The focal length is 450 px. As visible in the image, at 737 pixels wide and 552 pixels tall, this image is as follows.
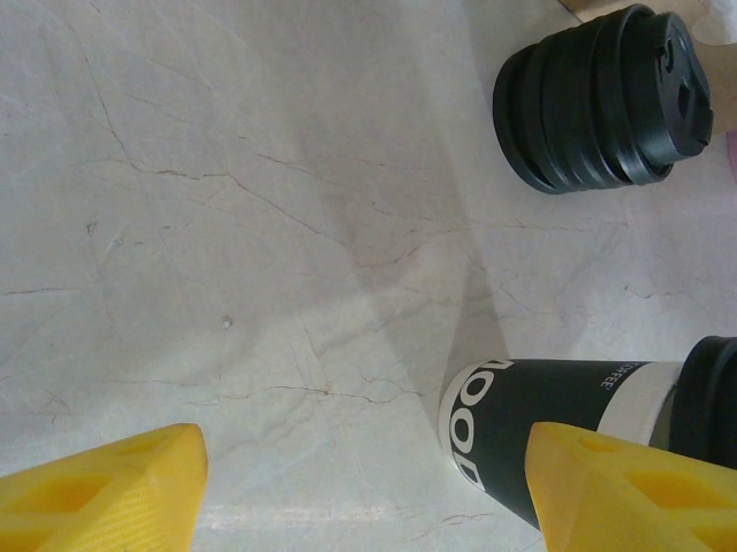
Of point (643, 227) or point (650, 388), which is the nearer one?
point (650, 388)

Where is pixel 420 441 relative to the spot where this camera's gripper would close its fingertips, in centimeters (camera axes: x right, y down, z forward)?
(2.8, 4.6, 13.1)

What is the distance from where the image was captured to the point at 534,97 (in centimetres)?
23.3

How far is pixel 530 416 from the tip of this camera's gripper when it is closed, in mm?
105

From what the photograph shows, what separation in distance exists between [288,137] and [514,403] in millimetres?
149

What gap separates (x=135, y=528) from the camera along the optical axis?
0.066 metres

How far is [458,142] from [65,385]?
8.30 inches

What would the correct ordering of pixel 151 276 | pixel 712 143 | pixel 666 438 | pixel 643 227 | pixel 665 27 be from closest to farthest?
pixel 666 438, pixel 151 276, pixel 665 27, pixel 643 227, pixel 712 143

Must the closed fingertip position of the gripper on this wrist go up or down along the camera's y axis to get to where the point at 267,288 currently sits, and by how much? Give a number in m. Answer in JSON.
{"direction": "up", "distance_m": 0.031}

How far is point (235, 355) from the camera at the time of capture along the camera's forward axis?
0.186m

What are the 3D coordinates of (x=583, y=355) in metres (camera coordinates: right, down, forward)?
(0.138, 0.049, 0.280)

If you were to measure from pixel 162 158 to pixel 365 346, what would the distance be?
0.388 feet

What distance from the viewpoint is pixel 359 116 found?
217 mm

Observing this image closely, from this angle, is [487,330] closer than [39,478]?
No

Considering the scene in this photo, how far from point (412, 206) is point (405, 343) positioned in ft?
0.225

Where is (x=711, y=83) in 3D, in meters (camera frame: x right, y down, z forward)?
(0.239, -0.133, 0.306)

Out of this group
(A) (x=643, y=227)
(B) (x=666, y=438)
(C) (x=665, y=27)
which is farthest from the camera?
(A) (x=643, y=227)

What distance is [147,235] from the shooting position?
173 millimetres

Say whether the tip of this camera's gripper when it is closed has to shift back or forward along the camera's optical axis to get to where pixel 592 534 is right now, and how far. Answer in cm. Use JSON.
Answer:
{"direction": "back", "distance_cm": 2.4}

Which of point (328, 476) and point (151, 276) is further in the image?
point (328, 476)

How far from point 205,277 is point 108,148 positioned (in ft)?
0.196

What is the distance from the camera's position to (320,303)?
203 mm

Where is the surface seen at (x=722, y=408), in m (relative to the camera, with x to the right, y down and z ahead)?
(0.100, 0.037, 0.124)

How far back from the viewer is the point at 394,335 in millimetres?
220

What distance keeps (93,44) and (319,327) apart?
0.141 m

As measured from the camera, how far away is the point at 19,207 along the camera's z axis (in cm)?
15.5

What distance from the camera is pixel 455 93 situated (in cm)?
24.4
